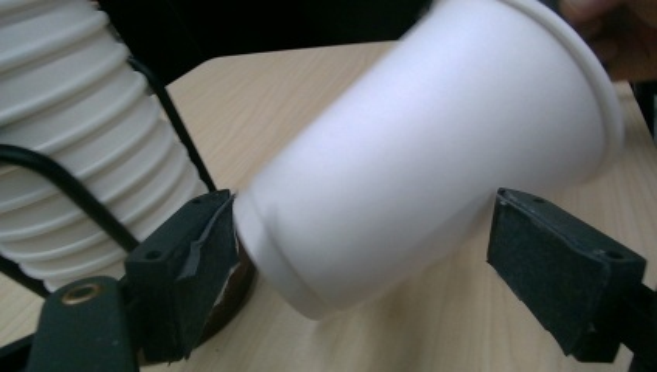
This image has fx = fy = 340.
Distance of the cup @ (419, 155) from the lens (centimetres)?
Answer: The depth is 11.1 centimetres.
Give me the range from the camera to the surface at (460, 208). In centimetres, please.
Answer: 11.6 centimetres, roughly.
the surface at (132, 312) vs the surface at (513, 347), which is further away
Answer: It's the surface at (513, 347).
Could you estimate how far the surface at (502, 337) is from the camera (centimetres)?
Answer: The depth is 14.9 centimetres.
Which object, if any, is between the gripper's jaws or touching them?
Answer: A white cup, between the jaws
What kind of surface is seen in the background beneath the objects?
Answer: A light wood-grain tabletop
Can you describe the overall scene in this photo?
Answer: A plain white cup is tilted between two dark gripper jaws, with part of a person's hand visible at the upper right. On the left, a stack of ridged white cups or lids stands in a black wire holder. Everything is above or on a light wood-grain table.
